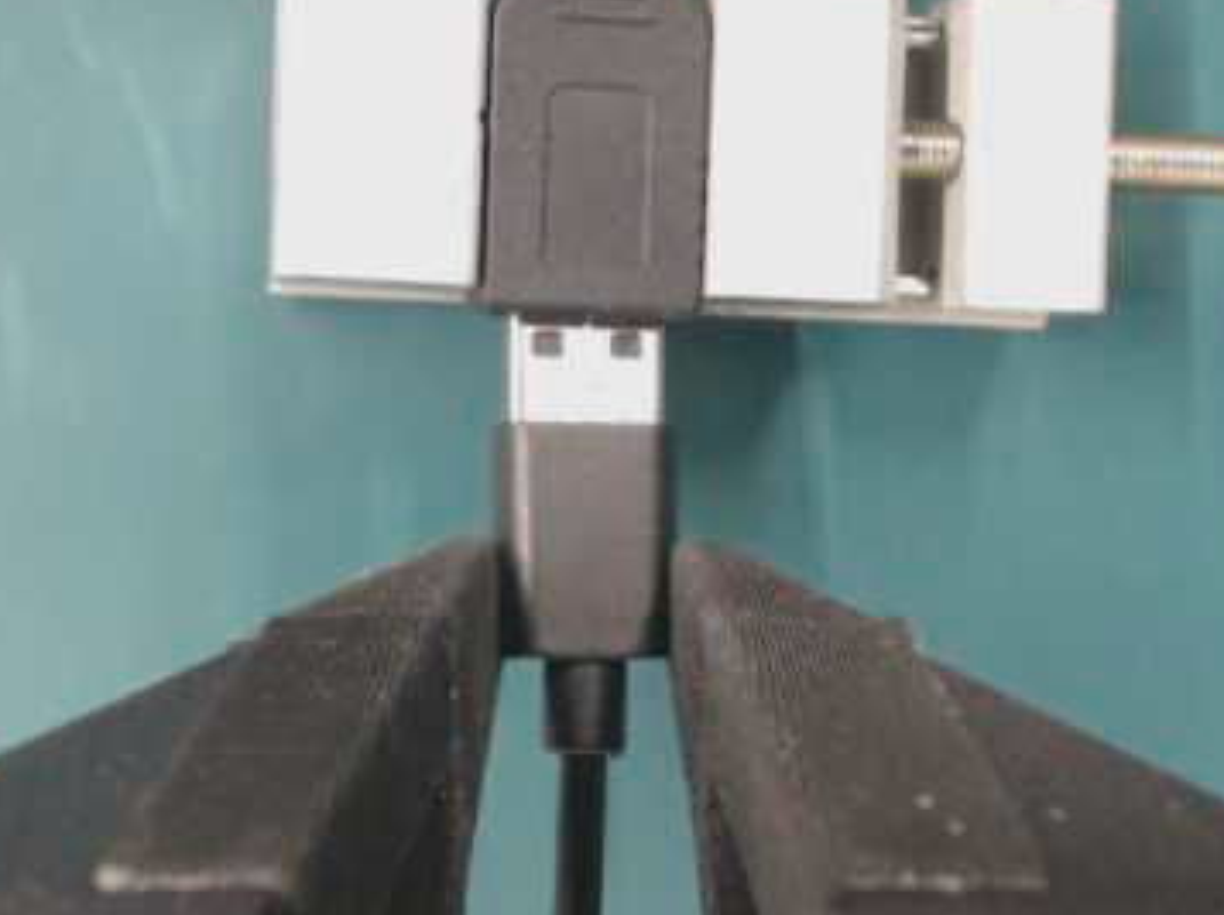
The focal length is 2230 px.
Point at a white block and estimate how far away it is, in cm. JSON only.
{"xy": [378, 11], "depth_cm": 16.9}
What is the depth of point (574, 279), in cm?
16.9
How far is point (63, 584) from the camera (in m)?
0.185
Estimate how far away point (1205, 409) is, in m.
0.199
